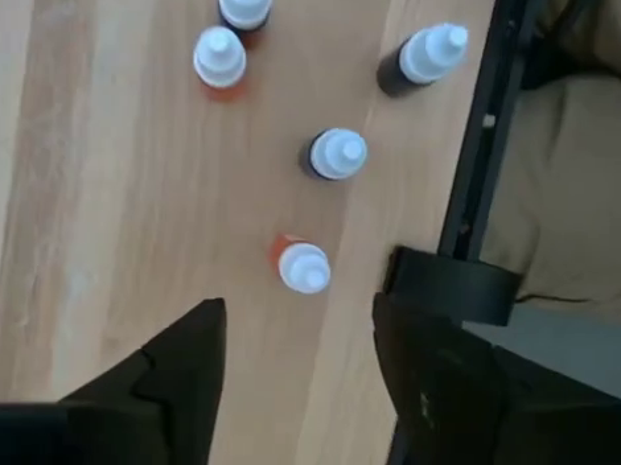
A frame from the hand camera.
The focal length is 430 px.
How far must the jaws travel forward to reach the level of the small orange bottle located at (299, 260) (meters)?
0.04 meters or so.
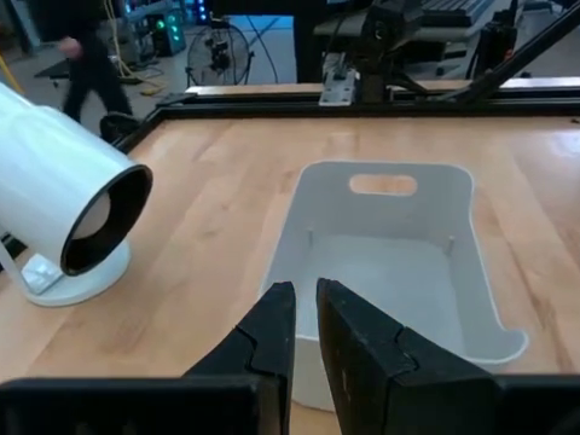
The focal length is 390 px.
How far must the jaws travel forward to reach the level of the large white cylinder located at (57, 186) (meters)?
0.18 meters or so.
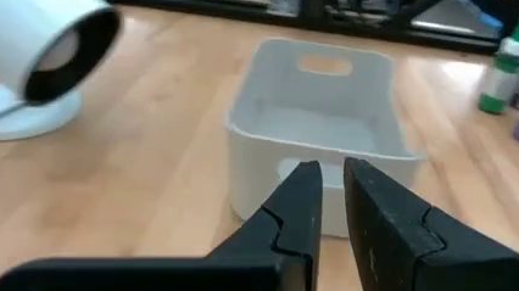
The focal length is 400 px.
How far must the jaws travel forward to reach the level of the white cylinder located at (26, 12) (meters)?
0.20 meters or so.
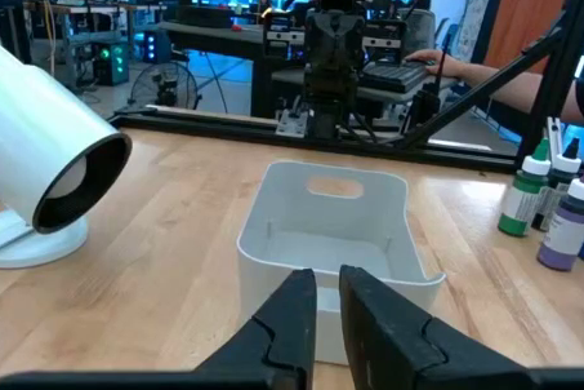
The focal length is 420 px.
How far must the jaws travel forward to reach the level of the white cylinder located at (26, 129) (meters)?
0.22 meters or so.
